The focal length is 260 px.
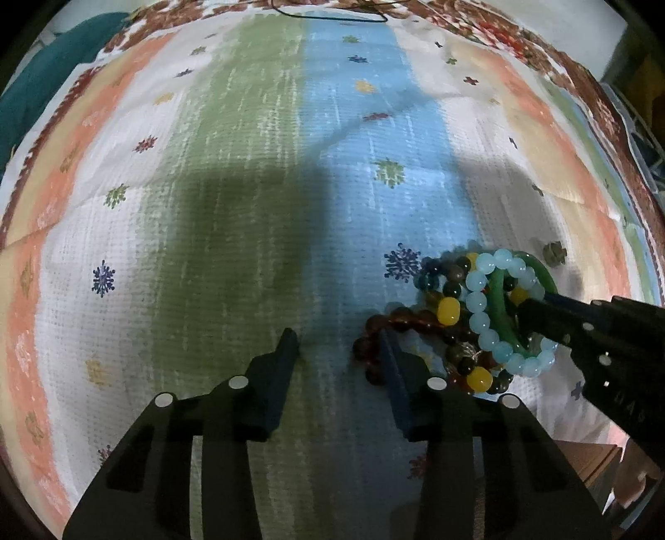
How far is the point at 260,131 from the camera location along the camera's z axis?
15.4 centimetres

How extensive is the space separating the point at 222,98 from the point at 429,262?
20.7 cm

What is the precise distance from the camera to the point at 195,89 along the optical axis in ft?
0.54

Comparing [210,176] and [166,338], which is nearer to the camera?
[166,338]

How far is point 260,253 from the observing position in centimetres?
12.9

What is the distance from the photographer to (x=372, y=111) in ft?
0.56

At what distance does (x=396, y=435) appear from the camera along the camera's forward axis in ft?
0.36

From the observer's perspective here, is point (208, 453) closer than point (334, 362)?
Yes

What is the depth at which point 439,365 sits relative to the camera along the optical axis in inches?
4.82

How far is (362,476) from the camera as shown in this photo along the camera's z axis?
0.10m

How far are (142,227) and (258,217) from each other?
7.7 centimetres

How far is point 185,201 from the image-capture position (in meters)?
0.13

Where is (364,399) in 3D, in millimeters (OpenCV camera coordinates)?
(13, 61, 113)

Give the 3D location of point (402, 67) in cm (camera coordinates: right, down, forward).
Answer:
(7.2, -22.6, 20.5)

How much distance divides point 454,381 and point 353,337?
0.189ft

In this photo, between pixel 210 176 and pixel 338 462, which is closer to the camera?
pixel 338 462

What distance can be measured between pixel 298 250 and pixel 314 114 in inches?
4.39
